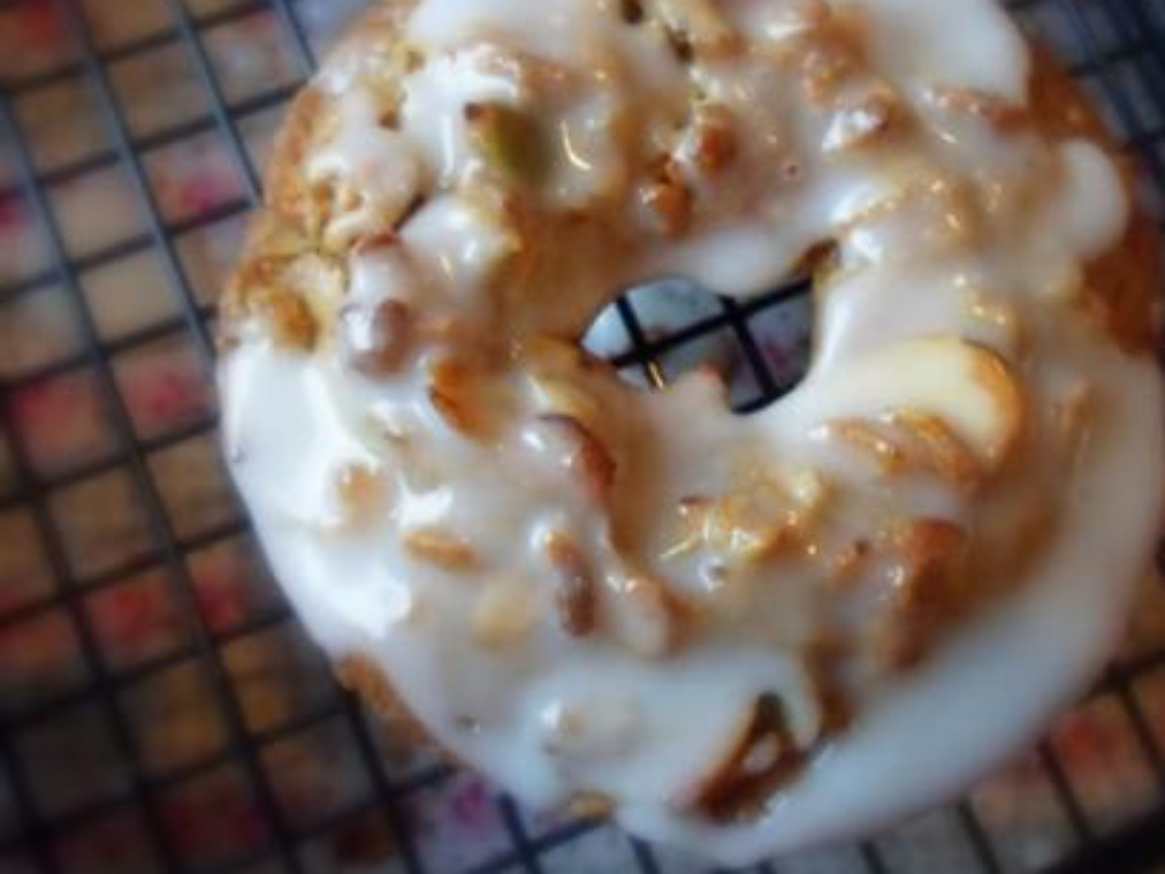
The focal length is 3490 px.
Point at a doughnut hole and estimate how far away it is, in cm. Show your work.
Pixel: (709, 338)
Endpoints: (586, 332), (809, 344)
Span in the image = sqrt((809 - 586)^2 + (344 - 332)^2) = 223 px
Real span: about 2.0 cm
Distance from the camera = focal length * real span / span in the image = 3490 * 2.0 / 223 = 31.3 cm
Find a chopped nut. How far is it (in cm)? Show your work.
Pixel: (949, 392)
Endpoints: (866, 355), (1020, 427)
Span in the image = sqrt((1020 - 866)^2 + (427 - 355)^2) = 170 px
Real span: about 1.4 cm
Distance from the camera = focal length * real span / span in the image = 3490 * 1.4 / 170 = 28.7 cm
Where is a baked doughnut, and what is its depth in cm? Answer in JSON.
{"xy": [692, 509], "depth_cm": 27.9}
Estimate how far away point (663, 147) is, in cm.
29.0
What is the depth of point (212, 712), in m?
0.31
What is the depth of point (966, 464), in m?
0.28
